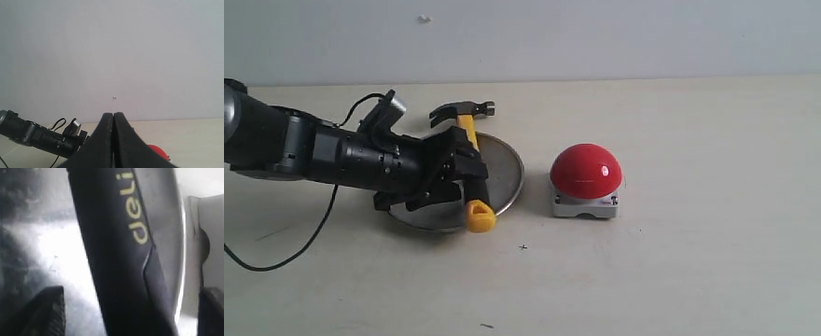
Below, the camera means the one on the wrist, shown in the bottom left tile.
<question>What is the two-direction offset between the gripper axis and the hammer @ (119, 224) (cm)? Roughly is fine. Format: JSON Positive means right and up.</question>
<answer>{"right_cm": 0, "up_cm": 4}</answer>
